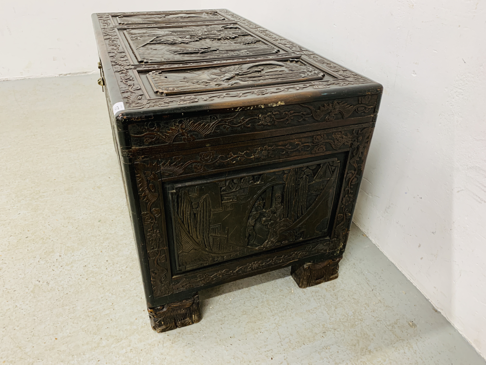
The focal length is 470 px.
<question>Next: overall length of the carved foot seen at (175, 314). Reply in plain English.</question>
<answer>Around 12 centimeters long.</answer>
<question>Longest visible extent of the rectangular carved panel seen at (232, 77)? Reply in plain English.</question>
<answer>Maybe 38 centimeters.</answer>
